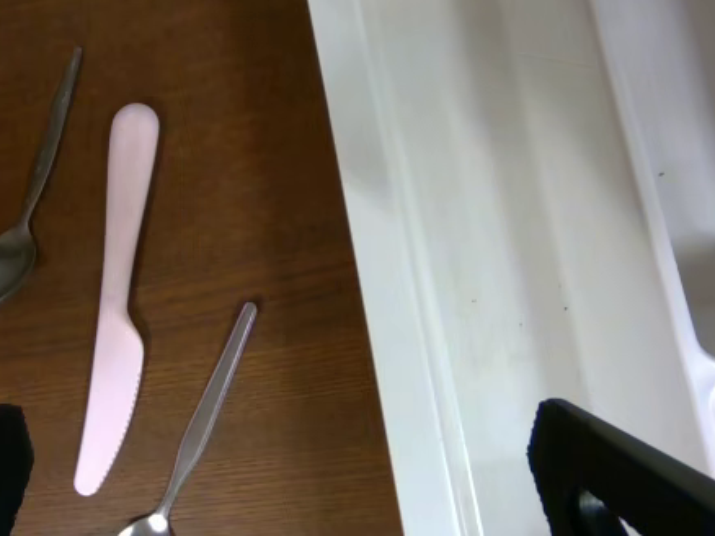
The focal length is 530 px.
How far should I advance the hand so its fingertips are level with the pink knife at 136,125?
Roughly 17.3 centimetres ahead of the tips.
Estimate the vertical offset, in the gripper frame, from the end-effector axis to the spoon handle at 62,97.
The gripper should go 2.3 centimetres up.
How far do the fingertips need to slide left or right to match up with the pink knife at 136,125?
It's 6.8 centimetres to the left.
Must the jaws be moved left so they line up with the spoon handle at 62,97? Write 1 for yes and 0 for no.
1
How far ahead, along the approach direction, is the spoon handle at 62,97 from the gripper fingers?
Estimated 19.2 centimetres.
